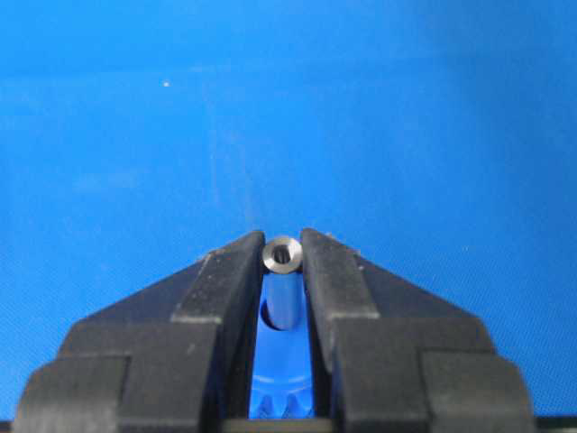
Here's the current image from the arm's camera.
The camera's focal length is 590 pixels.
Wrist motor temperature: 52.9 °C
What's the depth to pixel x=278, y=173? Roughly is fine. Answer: 281 millimetres.
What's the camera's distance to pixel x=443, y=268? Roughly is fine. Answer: 264 millimetres.
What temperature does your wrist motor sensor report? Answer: My wrist motor sensor reports 52.9 °C.
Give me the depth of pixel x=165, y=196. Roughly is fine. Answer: 271 millimetres.
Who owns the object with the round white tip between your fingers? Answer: Can't tell from the photo.
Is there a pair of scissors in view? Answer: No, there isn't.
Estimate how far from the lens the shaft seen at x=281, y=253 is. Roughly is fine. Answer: 159 millimetres.
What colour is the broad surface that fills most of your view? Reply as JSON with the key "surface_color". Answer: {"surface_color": "blue"}
